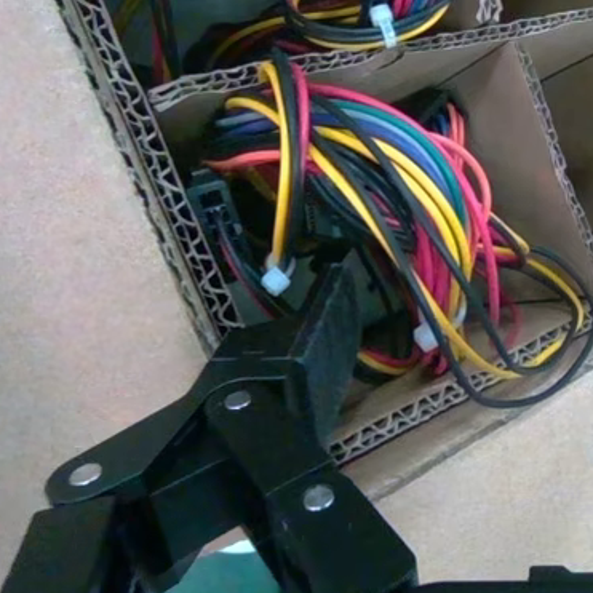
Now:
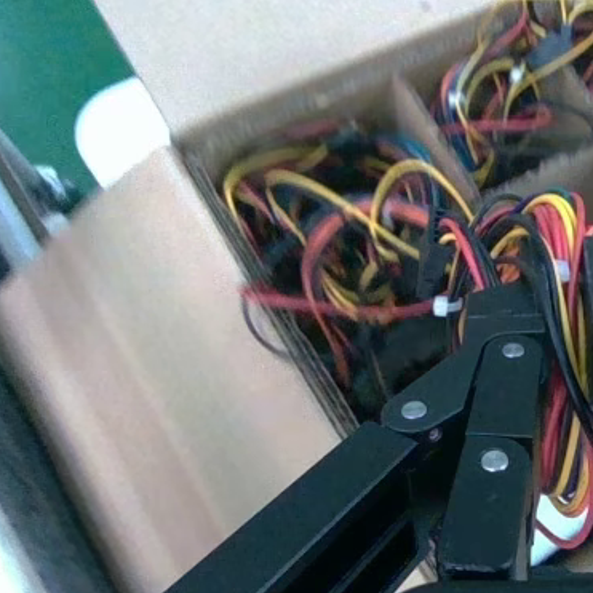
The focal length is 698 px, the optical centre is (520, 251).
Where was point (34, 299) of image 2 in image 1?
out of view
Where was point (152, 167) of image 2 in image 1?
out of view
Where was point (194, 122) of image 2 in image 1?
out of view
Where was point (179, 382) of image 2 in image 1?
out of view
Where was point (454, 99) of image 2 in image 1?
out of view
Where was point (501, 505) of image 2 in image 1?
on the gripper
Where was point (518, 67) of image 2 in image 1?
out of view
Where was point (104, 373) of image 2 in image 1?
out of view
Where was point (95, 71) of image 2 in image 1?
out of view
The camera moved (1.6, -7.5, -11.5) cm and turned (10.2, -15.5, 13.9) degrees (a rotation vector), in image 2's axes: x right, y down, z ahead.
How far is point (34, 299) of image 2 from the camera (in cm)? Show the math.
Same point in image 1: out of view, so can't triangulate
Depth ≈ 32.0 cm
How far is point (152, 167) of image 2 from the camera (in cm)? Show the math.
Same point in image 1: out of view, so can't triangulate
Depth ≈ 30.0 cm
